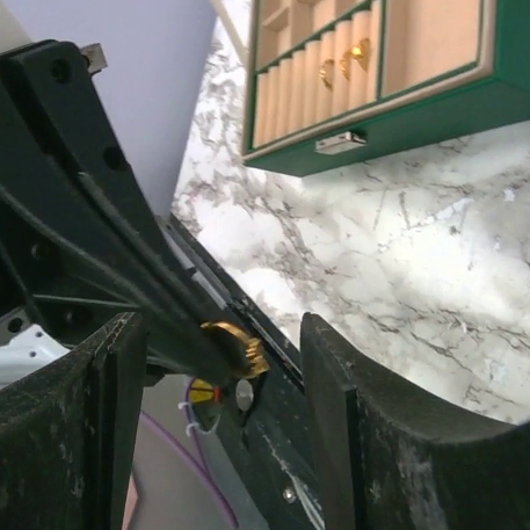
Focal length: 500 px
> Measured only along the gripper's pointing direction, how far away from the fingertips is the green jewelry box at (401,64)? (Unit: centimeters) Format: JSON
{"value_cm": 18.7}
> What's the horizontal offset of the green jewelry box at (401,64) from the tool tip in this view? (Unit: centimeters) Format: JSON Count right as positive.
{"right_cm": 9.8}
